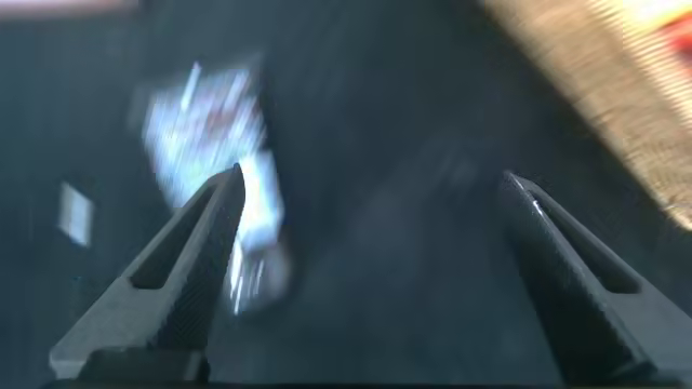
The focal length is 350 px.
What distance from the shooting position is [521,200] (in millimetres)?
109

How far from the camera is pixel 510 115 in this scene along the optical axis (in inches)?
9.09

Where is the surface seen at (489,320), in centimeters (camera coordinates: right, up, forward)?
(10.8, -9.1, 25.9)

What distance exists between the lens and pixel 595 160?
245mm

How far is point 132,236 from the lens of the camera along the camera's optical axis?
0.725 ft

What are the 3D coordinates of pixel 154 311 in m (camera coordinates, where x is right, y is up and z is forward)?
(-0.039, -0.023, 0.072)

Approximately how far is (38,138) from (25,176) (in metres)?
0.025

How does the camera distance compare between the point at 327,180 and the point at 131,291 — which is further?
the point at 327,180

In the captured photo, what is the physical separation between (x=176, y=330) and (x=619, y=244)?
1.004ft

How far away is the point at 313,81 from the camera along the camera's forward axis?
21.2 centimetres

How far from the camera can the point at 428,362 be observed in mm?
262

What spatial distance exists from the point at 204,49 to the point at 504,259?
240mm

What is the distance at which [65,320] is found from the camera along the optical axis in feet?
0.745

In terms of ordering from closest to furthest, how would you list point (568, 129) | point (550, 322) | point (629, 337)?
point (629, 337)
point (550, 322)
point (568, 129)

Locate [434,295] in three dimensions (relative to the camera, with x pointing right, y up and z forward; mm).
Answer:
(65, -70, 251)

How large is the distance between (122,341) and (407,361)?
23.3 centimetres

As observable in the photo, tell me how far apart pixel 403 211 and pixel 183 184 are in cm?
14.2

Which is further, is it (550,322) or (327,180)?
(327,180)

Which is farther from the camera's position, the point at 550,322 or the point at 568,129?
the point at 568,129

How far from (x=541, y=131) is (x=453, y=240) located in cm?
9.4

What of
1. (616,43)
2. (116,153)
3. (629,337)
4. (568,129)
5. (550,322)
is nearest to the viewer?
(629,337)

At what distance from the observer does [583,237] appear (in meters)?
0.090

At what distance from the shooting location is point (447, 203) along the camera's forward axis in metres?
0.238
